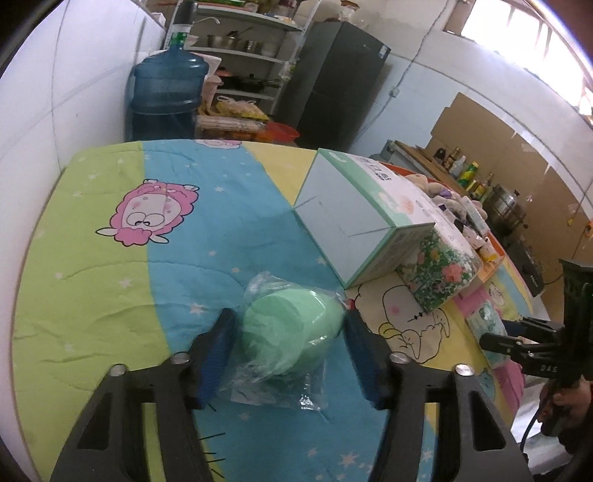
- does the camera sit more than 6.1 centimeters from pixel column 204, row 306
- yes
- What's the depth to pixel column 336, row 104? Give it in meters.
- 1.692 meters
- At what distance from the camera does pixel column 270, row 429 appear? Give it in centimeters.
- 8.9 centimeters
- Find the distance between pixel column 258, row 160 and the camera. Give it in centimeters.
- 25.1 centimeters
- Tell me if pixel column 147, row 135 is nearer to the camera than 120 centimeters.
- yes
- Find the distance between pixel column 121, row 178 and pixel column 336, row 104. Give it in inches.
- 80.9 inches
